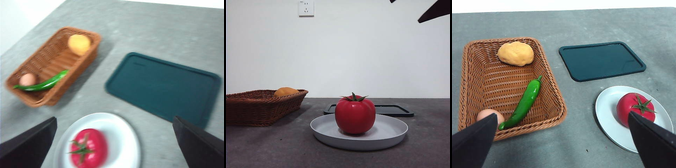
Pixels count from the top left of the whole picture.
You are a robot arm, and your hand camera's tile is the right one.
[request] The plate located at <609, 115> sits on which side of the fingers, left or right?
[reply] With the gripper as reference, the plate located at <609, 115> sits to the right.
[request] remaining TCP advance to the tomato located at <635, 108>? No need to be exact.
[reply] Depth-wise, along the approach, the tomato located at <635, 108> lies in front of the fingers by 23 cm.
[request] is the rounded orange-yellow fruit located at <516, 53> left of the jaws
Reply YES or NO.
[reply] YES
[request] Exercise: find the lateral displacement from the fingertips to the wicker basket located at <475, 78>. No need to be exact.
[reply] The left-right offset of the wicker basket located at <475, 78> with respect to the end effector is 21 cm to the left.
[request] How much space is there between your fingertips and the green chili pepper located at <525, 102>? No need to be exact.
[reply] Right now, the green chili pepper located at <525, 102> is 28 cm from the gripper tips.
